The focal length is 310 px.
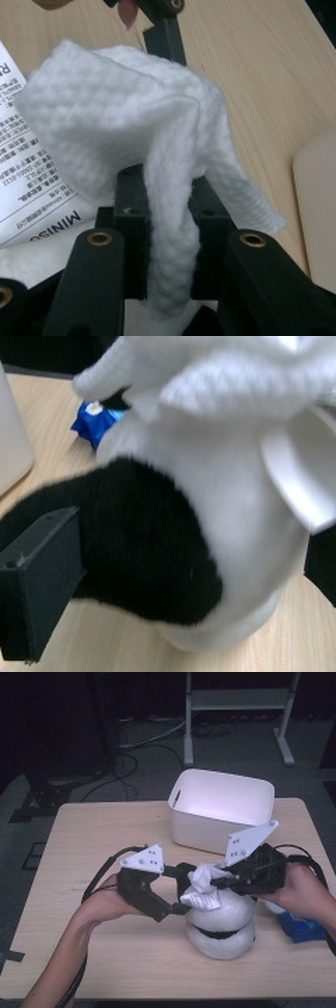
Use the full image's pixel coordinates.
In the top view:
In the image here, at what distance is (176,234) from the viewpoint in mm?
76

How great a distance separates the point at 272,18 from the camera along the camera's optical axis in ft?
1.75

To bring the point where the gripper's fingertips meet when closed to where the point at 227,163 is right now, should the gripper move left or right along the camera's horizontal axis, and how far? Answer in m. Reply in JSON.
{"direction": "right", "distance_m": 0.025}

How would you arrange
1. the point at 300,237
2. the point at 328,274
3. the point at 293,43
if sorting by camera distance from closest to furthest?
the point at 328,274 < the point at 300,237 < the point at 293,43

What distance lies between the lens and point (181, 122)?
8.4cm

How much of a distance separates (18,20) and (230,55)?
0.989 ft

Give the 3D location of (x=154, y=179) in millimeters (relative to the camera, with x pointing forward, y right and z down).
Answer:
(85, -4, 3)

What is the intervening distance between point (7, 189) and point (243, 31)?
0.49 meters

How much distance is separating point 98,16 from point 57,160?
0.40 metres

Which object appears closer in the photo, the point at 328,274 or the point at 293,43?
the point at 328,274

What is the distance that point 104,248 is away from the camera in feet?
0.21

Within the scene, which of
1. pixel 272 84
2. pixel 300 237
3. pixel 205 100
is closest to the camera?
pixel 205 100

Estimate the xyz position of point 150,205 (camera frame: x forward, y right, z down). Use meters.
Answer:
(0.083, -0.005, 0.010)

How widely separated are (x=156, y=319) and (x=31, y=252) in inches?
2.40

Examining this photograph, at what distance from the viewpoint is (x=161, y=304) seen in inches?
3.18

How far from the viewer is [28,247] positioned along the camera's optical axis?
115 mm

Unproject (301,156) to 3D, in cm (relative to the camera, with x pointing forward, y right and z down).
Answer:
(38.5, 15.7, -1.4)

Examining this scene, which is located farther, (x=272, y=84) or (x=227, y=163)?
(x=272, y=84)

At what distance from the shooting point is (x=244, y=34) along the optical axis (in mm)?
496

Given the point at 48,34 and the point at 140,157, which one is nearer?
the point at 140,157

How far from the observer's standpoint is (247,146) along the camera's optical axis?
40.4 cm

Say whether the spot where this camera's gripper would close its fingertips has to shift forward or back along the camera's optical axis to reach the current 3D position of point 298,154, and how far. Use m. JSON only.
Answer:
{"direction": "forward", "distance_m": 0.277}

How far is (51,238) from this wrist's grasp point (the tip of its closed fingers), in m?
0.04

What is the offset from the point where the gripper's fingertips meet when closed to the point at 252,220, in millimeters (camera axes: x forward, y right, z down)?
(17, 40, 15)

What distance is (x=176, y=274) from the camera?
0.255 ft
